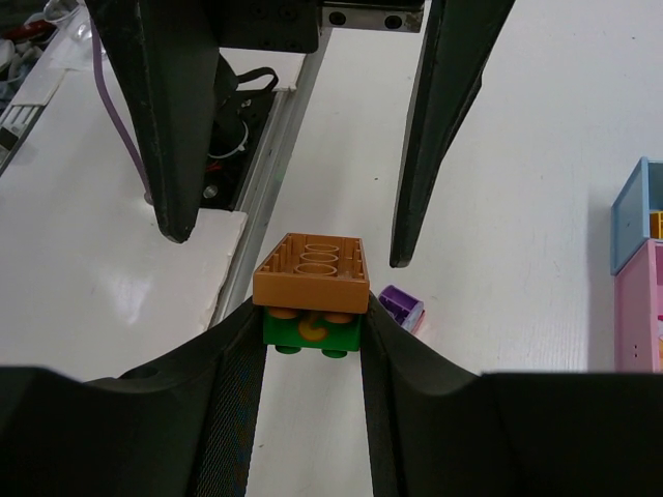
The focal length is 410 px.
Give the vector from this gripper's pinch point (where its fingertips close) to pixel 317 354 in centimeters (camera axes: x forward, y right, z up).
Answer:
(25.5, -0.8, -8.3)

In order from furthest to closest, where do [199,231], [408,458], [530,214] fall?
[199,231], [530,214], [408,458]

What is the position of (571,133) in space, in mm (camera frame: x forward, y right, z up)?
(435, 259, 132)

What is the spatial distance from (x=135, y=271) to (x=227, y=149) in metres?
0.20

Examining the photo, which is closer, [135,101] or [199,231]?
[135,101]

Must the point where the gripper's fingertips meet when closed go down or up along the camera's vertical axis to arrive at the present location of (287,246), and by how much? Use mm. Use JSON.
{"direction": "up", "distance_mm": 19}

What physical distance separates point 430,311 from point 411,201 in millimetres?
296

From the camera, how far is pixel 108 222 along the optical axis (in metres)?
0.56

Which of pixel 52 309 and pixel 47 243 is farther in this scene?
pixel 47 243

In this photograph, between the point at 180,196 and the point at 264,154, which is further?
the point at 264,154

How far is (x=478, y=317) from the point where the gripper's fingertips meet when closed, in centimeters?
27.3

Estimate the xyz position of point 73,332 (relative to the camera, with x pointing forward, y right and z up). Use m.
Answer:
(0.496, -0.320, -0.097)

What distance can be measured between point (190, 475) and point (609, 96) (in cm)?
54.1

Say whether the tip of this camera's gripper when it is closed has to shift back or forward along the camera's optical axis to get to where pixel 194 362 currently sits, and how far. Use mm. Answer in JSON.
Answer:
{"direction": "back", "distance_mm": 66}

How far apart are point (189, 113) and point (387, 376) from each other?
9.9cm

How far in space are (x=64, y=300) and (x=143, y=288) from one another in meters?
0.12

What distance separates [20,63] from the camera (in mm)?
2299

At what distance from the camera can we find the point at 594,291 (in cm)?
36.1

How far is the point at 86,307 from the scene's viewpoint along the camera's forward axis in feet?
1.67

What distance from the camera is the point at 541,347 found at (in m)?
0.35

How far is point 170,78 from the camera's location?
11.1cm

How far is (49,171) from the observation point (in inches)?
25.80

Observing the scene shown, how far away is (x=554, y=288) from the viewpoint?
0.37 meters

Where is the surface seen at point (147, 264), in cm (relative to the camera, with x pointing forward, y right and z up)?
(51.1, -23.3, -1.3)

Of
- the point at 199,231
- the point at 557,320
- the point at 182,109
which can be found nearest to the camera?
the point at 182,109

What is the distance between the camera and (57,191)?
0.63 meters
